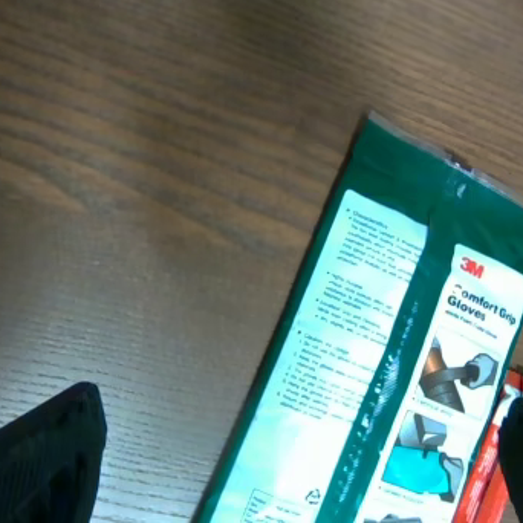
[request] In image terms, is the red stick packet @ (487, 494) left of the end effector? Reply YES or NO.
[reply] NO
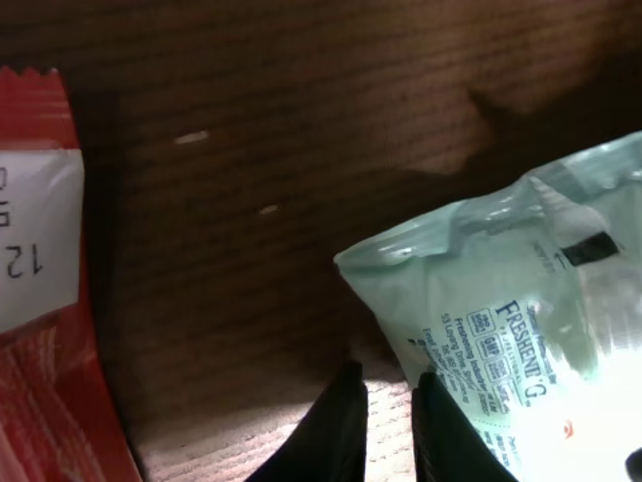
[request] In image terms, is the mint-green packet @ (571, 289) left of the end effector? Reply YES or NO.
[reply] NO
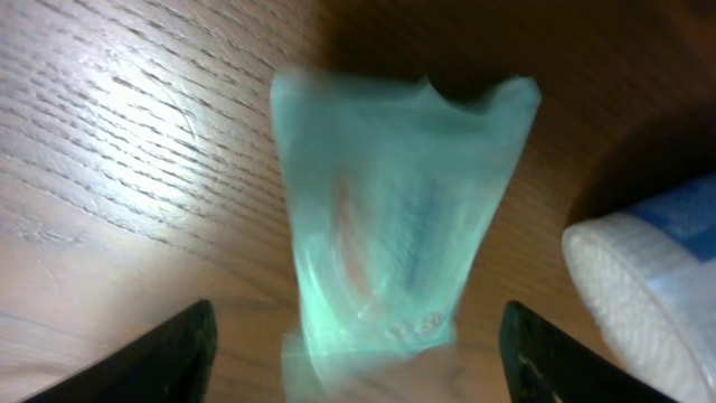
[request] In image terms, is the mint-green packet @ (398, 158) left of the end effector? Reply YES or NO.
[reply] NO
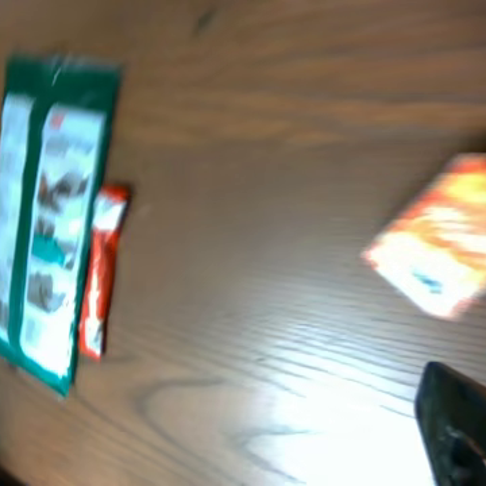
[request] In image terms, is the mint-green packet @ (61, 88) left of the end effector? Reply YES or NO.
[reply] YES
